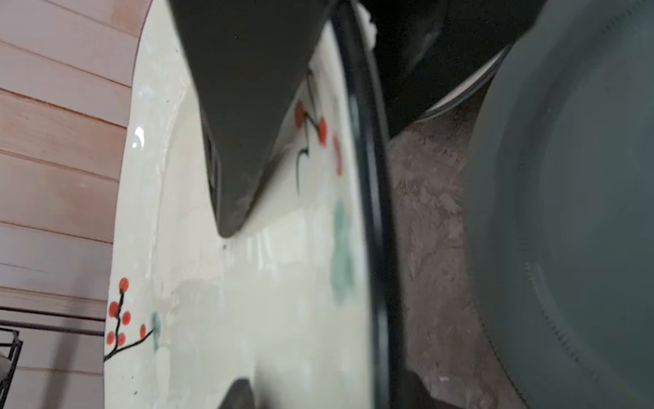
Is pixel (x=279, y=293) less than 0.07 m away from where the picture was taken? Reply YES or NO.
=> NO
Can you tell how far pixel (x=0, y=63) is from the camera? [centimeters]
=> ~54.0 cm
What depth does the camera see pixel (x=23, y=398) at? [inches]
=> ~21.8 in
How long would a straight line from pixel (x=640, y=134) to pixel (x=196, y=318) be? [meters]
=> ~0.191 m
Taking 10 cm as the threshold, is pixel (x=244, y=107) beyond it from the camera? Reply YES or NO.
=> NO
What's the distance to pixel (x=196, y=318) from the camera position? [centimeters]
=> ~14.5 cm
